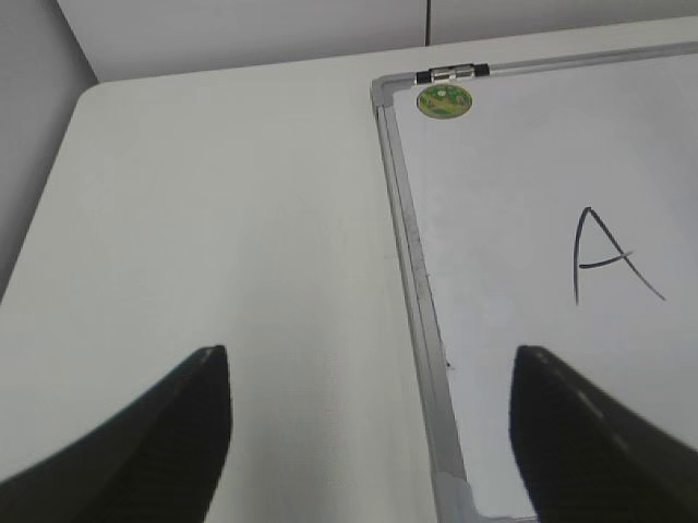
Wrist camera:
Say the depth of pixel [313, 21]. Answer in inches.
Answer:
It's roughly 24.7 in from the lens.
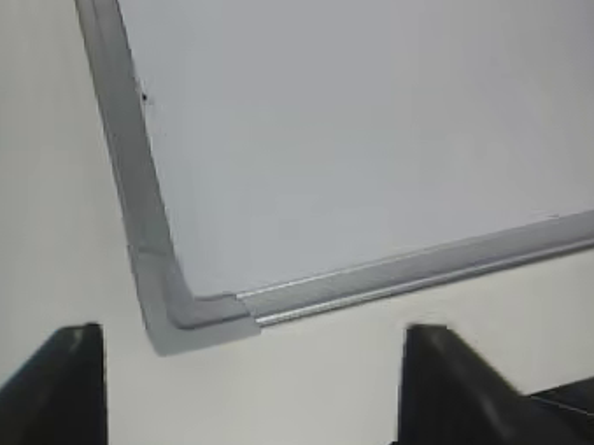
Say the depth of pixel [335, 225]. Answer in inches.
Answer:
It's roughly 15.7 in from the lens.
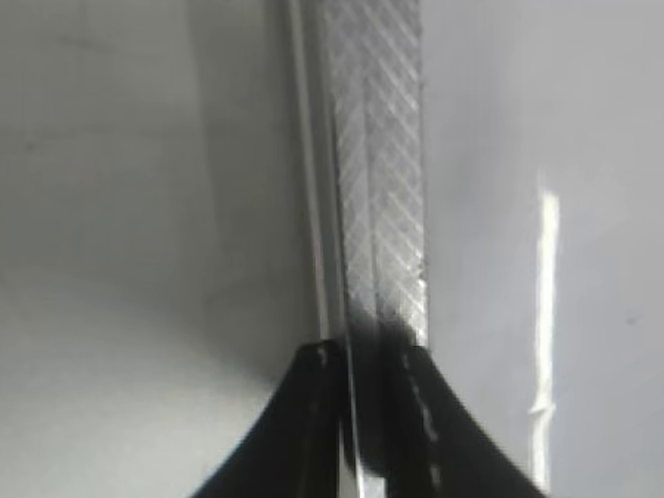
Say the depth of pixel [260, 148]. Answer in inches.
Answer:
It's roughly 4.2 in from the lens.
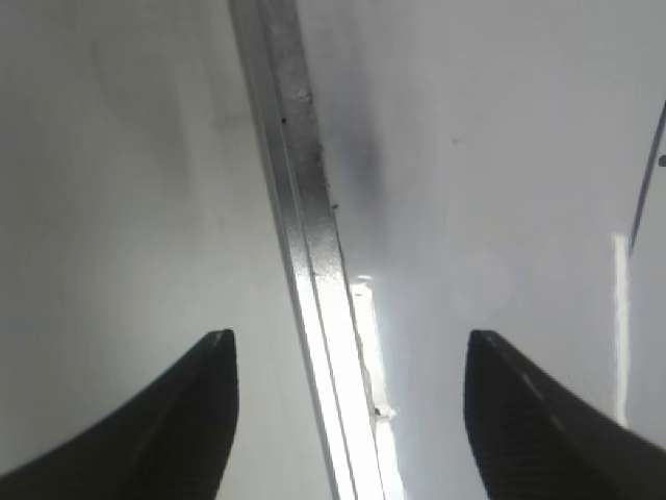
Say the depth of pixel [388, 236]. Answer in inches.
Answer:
It's roughly 6.8 in from the lens.
